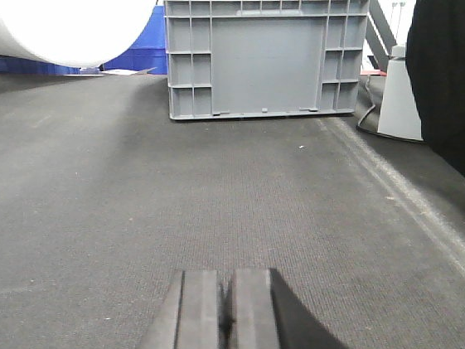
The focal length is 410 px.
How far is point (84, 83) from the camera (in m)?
1.217
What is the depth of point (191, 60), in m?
0.789
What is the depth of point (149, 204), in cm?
49.9
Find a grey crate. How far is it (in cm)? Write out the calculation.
Pixel: (248, 58)
Endpoints: (168, 59), (360, 59)
Span in pixels = 360 - 168 = 192 px
Real span ~ 37.4 cm
Depth = focal length * real span / span in pixels = 410 * 37.4 / 192 = 79.9 cm
